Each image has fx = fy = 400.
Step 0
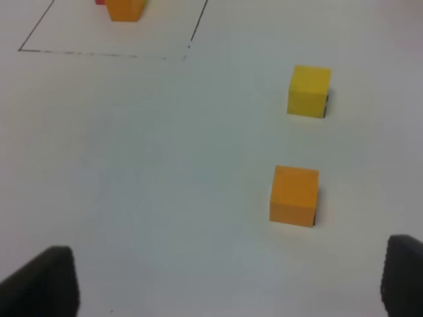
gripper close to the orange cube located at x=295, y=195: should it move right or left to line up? Right.
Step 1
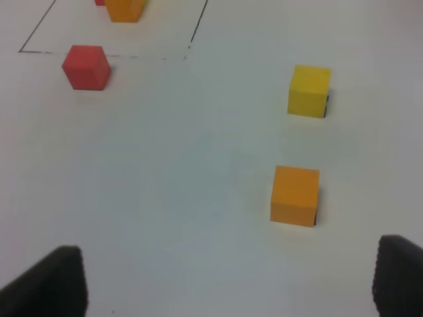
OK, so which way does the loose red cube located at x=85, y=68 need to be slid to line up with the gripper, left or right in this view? Right.
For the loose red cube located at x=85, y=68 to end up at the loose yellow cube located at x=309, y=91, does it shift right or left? Right.
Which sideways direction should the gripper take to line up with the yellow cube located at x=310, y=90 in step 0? Right.
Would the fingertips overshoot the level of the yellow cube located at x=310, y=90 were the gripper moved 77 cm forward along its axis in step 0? Yep.
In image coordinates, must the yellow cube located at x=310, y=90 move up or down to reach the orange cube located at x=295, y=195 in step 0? Down.
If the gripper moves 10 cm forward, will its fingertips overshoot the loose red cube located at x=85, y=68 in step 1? Nope.
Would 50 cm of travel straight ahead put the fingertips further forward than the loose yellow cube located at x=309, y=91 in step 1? Yep.
